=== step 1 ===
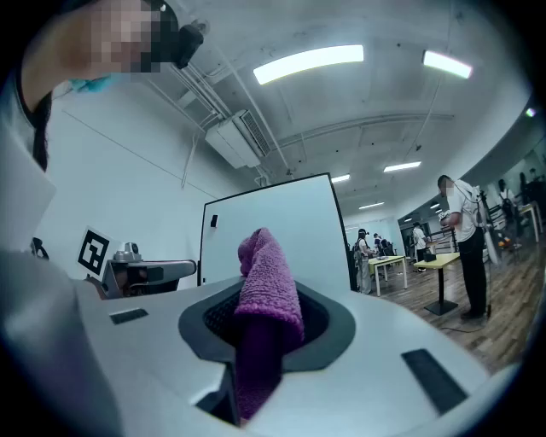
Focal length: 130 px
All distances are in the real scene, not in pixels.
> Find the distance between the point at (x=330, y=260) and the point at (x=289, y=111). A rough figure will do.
around 2.4 m
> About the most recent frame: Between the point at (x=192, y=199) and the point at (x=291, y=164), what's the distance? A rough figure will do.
around 2.7 m
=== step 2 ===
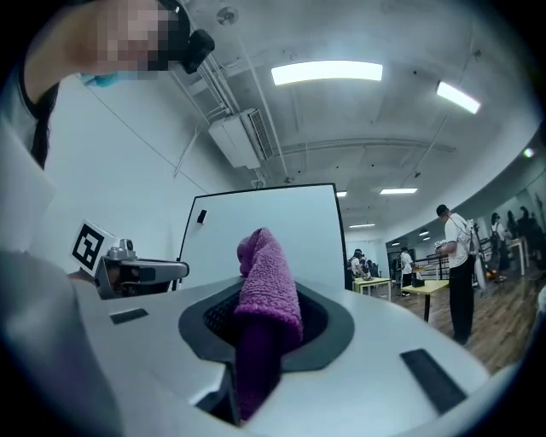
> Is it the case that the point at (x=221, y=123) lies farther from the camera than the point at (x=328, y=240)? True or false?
true
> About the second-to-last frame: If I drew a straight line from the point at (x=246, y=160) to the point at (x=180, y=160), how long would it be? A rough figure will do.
around 1.1 m
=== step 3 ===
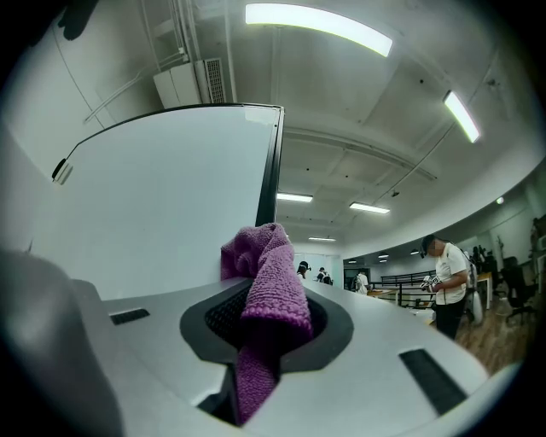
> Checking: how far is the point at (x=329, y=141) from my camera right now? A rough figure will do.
around 1.9 m
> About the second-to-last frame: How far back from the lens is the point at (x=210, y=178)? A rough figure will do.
around 1.9 m
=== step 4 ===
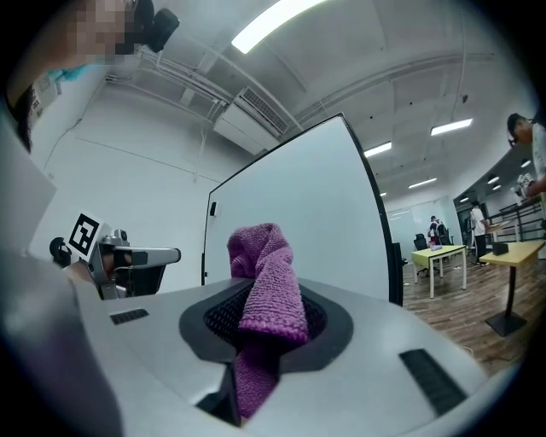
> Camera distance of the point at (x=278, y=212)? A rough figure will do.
around 0.6 m
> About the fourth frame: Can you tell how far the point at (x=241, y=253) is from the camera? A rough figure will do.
around 0.1 m
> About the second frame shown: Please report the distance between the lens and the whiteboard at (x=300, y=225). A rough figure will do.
around 0.8 m
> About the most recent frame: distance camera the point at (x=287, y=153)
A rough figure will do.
around 0.6 m
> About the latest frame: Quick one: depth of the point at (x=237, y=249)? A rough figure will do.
around 0.1 m
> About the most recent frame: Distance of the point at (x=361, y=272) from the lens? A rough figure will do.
around 0.3 m
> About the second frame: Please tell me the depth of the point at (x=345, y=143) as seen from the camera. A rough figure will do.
around 2.1 m
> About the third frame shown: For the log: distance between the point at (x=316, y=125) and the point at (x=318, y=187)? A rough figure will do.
around 1.9 m
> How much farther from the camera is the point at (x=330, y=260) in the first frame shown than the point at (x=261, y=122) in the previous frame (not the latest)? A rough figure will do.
0.5 m
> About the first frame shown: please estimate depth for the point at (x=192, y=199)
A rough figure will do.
around 1.6 m
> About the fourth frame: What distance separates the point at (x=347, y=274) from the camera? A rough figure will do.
around 0.4 m
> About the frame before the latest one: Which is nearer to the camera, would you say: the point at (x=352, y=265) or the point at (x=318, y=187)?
the point at (x=318, y=187)
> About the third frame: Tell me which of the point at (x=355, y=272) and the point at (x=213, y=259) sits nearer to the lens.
the point at (x=213, y=259)
